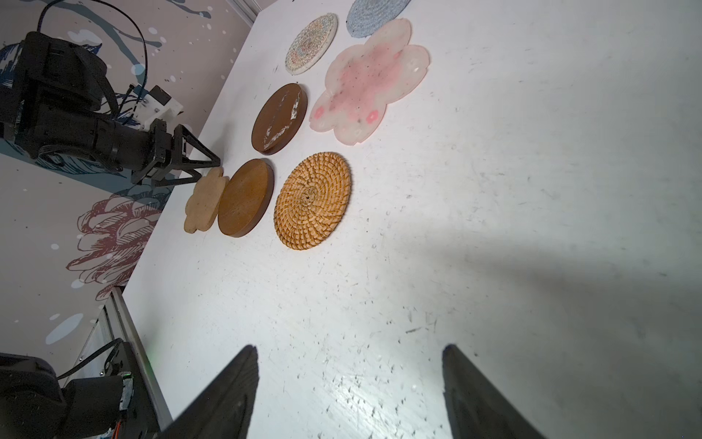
the wicker coaster located at (313, 198) left/right of gripper: left
end effector to the wicker coaster located at (313, 198) axial (centimetres): 18.4
